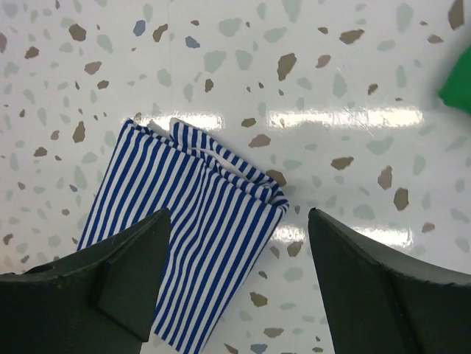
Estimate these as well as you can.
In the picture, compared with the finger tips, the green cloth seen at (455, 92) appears higher.
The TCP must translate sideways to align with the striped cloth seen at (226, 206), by 1.2 cm left.
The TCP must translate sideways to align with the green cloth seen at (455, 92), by 15.7 cm right.
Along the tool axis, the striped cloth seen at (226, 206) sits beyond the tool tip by 6.8 cm.
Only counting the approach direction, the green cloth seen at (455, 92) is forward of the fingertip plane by 10.2 cm.
